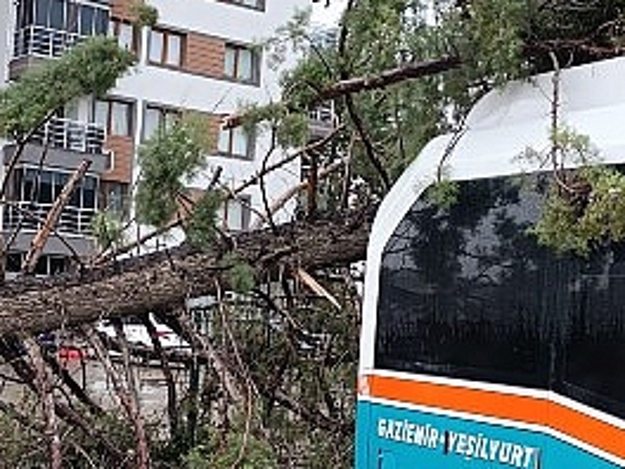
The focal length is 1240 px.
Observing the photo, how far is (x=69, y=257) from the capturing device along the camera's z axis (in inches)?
361

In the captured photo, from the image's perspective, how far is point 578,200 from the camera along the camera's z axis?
5504mm

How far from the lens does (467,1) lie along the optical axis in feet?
23.0

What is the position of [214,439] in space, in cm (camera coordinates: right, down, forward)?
(-64, 134, 808)

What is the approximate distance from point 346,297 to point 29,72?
2.75 m

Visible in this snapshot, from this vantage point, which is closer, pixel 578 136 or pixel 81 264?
pixel 578 136

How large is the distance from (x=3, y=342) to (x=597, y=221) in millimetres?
4973

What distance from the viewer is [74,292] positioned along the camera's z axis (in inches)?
351

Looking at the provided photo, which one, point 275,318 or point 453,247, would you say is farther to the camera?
point 275,318

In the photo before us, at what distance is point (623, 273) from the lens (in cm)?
525

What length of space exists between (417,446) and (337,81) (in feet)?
9.68

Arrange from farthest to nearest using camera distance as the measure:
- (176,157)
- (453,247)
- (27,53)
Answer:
1. (27,53)
2. (176,157)
3. (453,247)

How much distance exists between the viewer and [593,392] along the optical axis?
17.3 ft

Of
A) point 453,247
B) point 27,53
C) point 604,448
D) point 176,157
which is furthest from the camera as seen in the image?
point 27,53

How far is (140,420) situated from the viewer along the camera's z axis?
8213 millimetres

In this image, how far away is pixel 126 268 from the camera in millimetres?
8971

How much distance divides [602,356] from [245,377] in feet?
11.9

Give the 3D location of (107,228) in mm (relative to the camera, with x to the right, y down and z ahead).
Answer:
(-1482, -44, 8909)

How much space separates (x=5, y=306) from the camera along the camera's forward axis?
8.83 m

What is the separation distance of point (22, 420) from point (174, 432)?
115 cm

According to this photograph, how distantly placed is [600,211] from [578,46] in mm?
1818

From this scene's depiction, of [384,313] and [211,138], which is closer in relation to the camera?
[384,313]

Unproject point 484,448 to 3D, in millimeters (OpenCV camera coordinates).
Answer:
(810, 1017, 5938)
